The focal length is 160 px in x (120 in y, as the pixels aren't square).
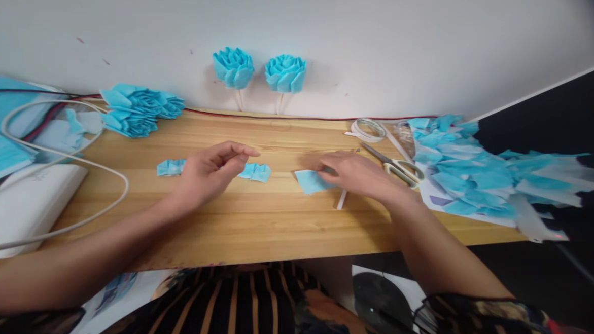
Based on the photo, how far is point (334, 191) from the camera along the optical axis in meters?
0.324

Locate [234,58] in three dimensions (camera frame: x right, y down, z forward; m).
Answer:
(-0.097, -0.222, 0.229)

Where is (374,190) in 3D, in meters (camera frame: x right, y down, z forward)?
(0.103, 0.041, 0.236)

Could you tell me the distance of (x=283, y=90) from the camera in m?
0.275

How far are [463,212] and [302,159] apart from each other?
368 millimetres

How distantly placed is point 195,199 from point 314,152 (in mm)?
268

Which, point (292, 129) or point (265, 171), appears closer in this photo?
point (265, 171)

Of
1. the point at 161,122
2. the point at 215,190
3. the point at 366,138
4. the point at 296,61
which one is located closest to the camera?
the point at 215,190

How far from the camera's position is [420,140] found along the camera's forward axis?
443 millimetres

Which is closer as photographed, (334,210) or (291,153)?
(334,210)

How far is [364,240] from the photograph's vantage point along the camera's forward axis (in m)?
0.282

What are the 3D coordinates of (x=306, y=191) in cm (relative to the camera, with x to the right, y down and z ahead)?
(1.6, 6.3, 30.9)

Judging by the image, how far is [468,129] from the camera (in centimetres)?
50.6

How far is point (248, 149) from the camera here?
189 mm

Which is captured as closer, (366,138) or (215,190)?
(215,190)

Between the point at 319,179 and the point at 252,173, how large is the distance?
12.9 cm

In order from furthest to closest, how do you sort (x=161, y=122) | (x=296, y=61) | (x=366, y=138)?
(x=366, y=138) → (x=161, y=122) → (x=296, y=61)

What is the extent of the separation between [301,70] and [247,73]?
86mm

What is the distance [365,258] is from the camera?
0.688 metres

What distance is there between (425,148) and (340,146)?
0.610 feet

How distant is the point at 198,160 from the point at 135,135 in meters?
0.214

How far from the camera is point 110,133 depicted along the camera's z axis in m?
0.254

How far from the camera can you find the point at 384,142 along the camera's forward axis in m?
0.467
